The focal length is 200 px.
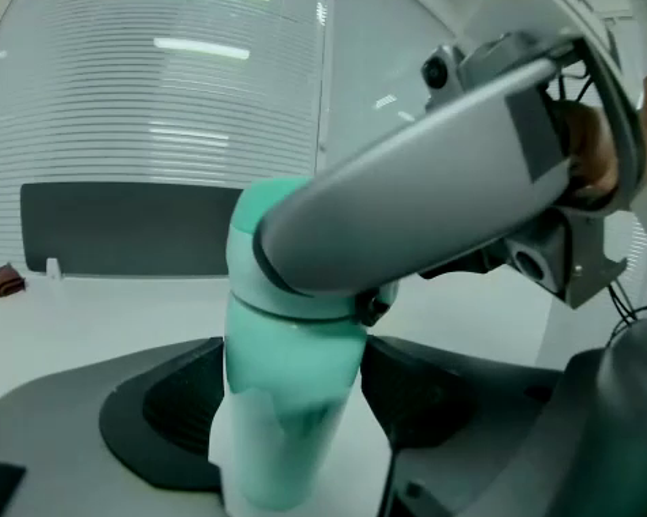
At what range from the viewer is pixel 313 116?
582mm

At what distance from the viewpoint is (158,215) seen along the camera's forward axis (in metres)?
0.407

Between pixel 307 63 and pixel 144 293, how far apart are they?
848 millimetres

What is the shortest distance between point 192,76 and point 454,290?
3.169ft

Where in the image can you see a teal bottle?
(279,433)

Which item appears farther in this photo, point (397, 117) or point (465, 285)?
point (397, 117)

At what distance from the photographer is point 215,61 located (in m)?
0.383

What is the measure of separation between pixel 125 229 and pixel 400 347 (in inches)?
23.77

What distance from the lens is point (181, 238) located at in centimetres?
45.4

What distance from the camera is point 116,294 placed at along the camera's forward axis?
327mm

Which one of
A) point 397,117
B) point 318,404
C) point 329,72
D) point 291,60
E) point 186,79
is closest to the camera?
point 318,404

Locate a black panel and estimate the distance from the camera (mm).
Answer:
(131, 230), 379 mm

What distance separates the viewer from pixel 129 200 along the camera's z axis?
359mm

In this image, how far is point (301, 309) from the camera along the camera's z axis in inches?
2.24

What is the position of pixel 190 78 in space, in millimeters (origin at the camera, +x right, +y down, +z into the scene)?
(-349, -493, 366)

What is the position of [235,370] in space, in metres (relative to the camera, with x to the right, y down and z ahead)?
(-0.031, 0.043, 0.068)

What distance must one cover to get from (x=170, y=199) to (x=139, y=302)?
0.261m

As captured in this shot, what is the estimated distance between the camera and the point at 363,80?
2.102 ft

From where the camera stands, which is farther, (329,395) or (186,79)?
(186,79)
